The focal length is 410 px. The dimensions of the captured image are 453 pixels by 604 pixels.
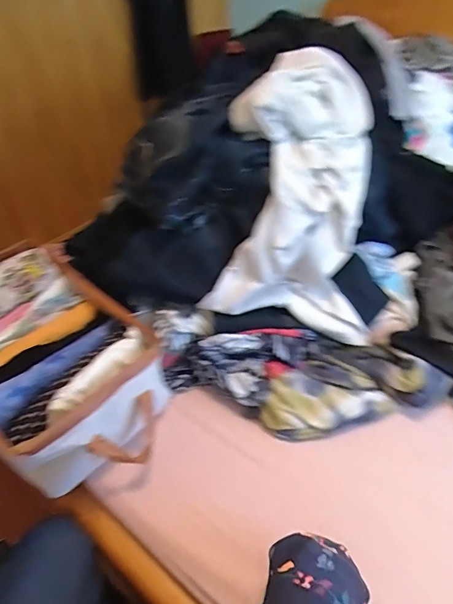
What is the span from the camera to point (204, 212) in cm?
79.5

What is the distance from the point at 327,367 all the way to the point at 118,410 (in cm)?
39.6

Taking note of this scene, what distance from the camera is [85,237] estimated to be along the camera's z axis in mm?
907

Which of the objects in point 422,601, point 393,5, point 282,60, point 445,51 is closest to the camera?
point 422,601

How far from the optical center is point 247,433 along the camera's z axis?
0.752 meters

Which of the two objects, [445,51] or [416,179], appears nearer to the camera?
[416,179]

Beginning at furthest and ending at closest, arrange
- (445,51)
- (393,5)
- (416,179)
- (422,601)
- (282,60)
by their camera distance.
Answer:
(393,5)
(445,51)
(416,179)
(282,60)
(422,601)

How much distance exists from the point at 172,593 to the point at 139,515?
0.405ft

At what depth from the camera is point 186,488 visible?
70.0 centimetres

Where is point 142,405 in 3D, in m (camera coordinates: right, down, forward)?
(-0.144, 0.176, 0.701)

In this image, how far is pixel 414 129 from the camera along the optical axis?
1.105m

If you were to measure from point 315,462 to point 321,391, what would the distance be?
12.6 cm

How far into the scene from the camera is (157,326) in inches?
31.50

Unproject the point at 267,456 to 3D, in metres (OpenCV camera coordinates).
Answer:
(0.073, 0.275, 0.734)

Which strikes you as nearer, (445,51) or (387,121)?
(387,121)

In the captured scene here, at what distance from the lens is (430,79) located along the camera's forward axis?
52.19 inches

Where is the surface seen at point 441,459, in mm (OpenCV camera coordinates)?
(384, 281, 735)

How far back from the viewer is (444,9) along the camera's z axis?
167.9 cm

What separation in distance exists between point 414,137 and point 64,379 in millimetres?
1054

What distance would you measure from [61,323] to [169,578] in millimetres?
487

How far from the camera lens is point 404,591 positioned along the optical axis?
66.1 centimetres

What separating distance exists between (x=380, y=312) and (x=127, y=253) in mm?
535

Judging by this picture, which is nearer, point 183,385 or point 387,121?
point 183,385
